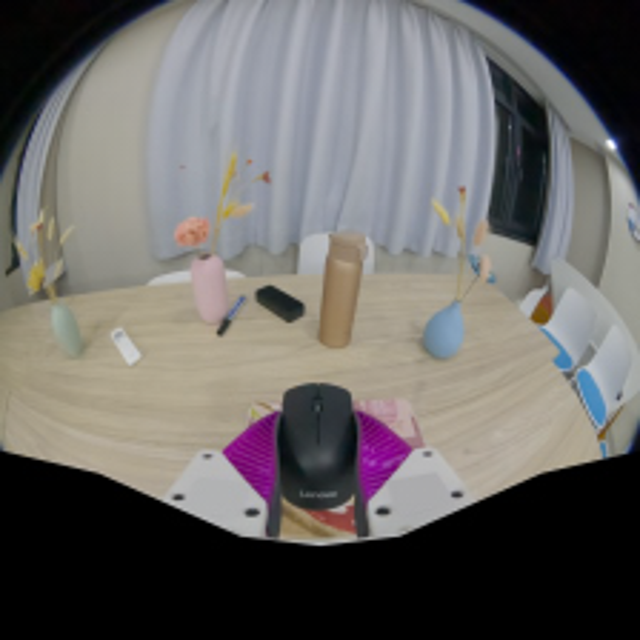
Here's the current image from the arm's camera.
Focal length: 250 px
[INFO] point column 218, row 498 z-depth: 0.064 m
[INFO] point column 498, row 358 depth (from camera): 0.487 m
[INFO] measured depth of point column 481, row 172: 0.984 m
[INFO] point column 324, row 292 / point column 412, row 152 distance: 0.864 m
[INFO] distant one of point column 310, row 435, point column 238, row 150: point column 238, row 150
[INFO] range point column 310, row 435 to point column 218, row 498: 0.060 m
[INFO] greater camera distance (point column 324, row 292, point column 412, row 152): point column 412, row 152
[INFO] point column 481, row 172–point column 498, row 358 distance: 1.137 m
